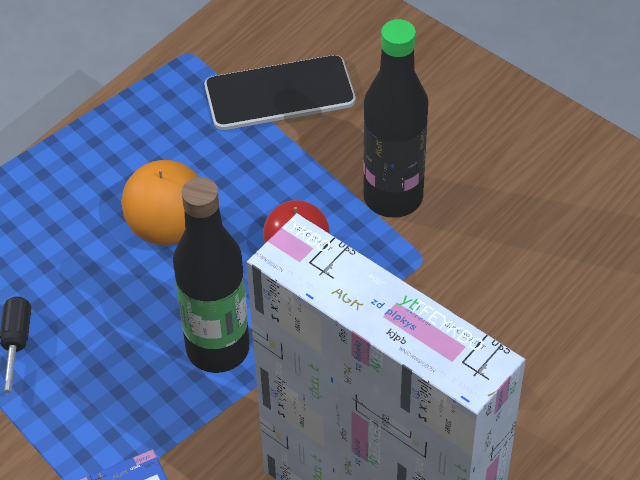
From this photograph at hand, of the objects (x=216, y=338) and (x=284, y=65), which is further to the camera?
(x=284, y=65)

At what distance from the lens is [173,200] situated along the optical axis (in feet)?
5.163

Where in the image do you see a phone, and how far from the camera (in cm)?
[279, 92], 173.7 cm

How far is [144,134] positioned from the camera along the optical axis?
1716 mm

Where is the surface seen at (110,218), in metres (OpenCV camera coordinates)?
(-0.208, -0.021, 1.650)

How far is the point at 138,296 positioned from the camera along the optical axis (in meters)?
1.593

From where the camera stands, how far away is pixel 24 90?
2959mm

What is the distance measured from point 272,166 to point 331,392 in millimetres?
457

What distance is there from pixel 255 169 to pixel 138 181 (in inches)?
5.80

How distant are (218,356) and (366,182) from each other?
24.1cm

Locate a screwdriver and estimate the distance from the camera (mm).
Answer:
[14,332], 1540 mm

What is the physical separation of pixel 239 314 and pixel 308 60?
0.382 m

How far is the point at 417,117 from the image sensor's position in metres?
1.538

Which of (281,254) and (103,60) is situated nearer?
(281,254)

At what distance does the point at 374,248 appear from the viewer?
1.623 meters

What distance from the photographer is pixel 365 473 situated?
1.334m

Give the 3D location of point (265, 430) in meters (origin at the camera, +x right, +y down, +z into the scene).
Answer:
(-0.046, 0.162, 1.413)

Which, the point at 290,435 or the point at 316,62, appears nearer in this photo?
the point at 290,435

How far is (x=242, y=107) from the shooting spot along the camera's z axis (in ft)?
5.659
